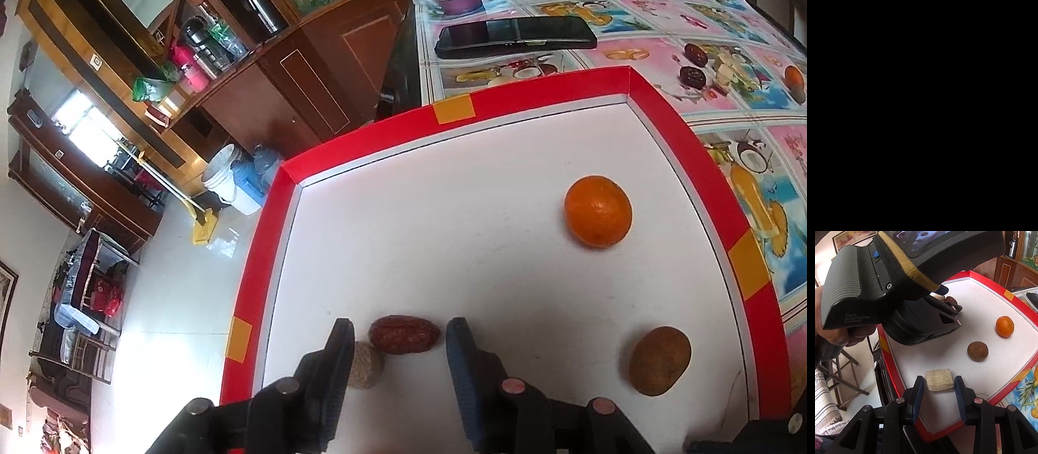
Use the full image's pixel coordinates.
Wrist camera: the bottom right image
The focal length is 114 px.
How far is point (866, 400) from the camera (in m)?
0.814
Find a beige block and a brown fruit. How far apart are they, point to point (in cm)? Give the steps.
Beige block: pixel (939, 380), depth ≈ 11.1 cm
Brown fruit: pixel (977, 351), depth ≈ 12.4 cm
Offset across the image ≈ 5.2 cm
Depth offset = 12.4 - 11.1 = 1.3 cm
Total distance = √(offset across the image² + depth offset²) = √(5.2² + 1.3²) = 5.4 cm
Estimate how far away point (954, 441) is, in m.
0.099
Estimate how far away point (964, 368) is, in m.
0.135
